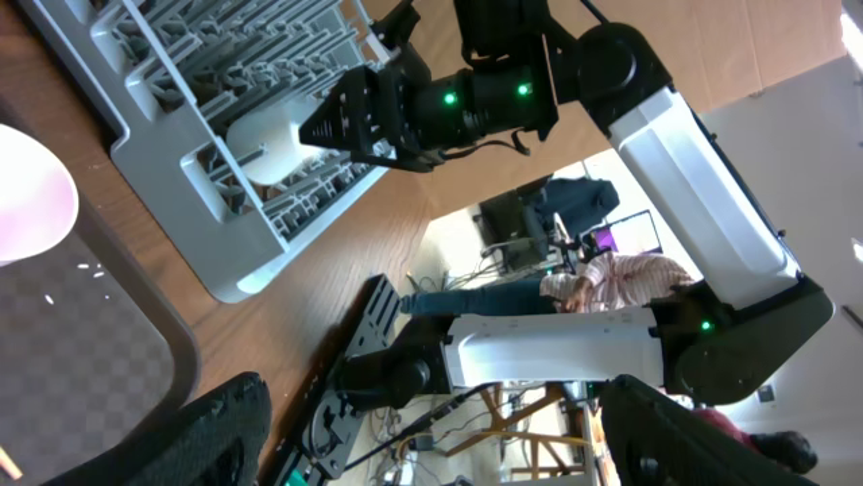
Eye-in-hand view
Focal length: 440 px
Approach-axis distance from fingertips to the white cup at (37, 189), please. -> about 0.166 metres
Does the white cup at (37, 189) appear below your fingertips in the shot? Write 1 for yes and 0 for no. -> 0
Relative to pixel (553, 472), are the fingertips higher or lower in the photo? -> higher
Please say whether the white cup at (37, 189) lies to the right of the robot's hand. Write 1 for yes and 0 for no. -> 0
